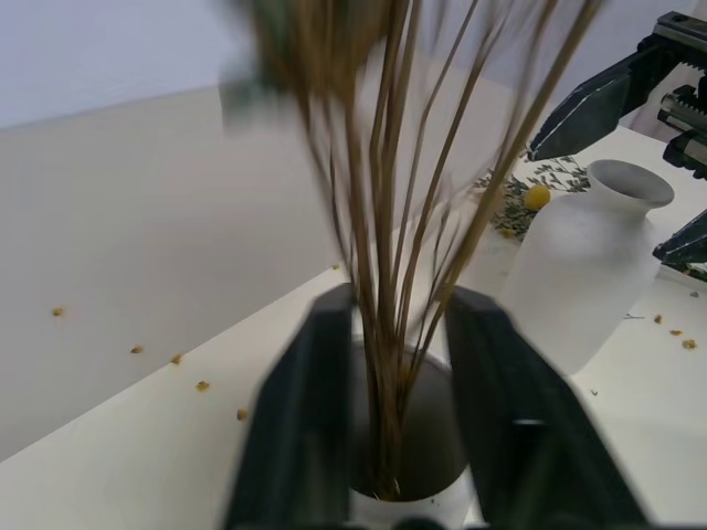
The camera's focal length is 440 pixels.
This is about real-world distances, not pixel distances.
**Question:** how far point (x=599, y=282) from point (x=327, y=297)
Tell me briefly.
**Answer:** ~20.9 cm

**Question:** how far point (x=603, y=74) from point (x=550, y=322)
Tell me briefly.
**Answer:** ~14.9 cm

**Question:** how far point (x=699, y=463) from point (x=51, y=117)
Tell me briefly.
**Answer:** ~67.9 cm

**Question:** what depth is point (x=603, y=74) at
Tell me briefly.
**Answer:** Approximately 18.1 cm.

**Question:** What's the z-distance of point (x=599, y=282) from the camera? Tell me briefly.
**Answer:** Roughly 24.7 cm from the viewpoint.

